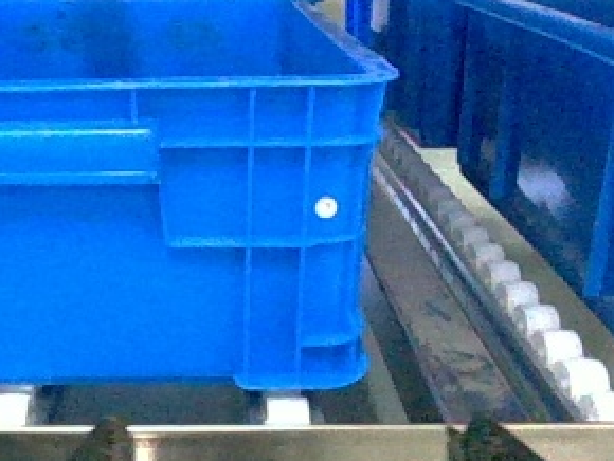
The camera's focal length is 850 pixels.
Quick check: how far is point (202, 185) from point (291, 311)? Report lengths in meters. Roughly 0.081 meters in a straight line.
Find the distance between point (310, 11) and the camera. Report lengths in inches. Somewhere near 26.0 inches.
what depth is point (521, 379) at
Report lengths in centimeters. It's about 46.5 centimeters away.
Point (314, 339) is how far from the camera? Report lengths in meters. The camera is 0.427 meters from point (314, 339).
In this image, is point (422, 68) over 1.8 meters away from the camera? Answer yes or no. no
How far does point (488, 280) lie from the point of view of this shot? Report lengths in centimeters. The camera is 63.3 centimeters from point (488, 280).
